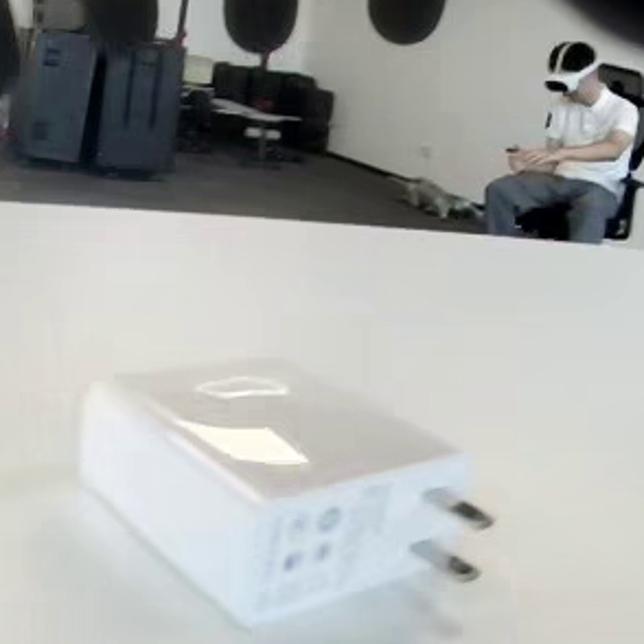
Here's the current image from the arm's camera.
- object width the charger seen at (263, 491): 76 millimeters.
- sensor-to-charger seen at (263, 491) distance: 160 millimeters.
